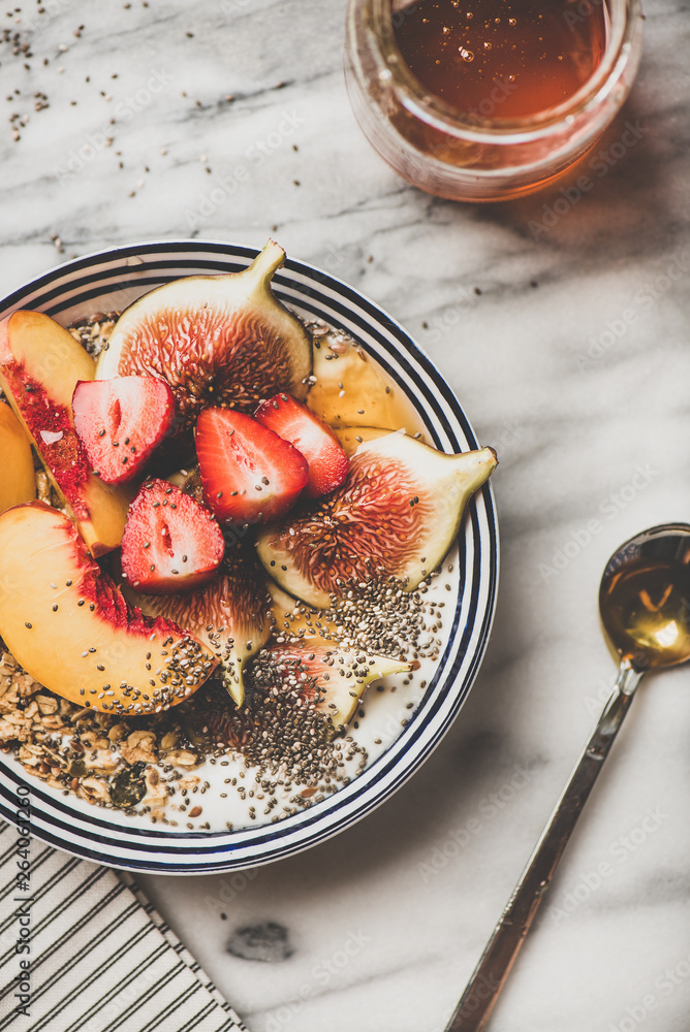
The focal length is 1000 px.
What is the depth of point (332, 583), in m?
0.248
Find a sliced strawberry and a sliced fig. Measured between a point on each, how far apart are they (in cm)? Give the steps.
Sliced strawberry: pixel (169, 541), depth ≈ 23.2 cm
Sliced fig: pixel (377, 520), depth ≈ 24.7 cm
Gap across the image ≈ 4.9 cm
Depth gap = 24.7 − 23.2 = 1.5 cm
Total distance = √(gap across the image² + depth gap²) = √(4.9² + 1.5²) = 5.1 cm
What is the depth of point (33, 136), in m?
0.269
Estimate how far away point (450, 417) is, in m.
0.245
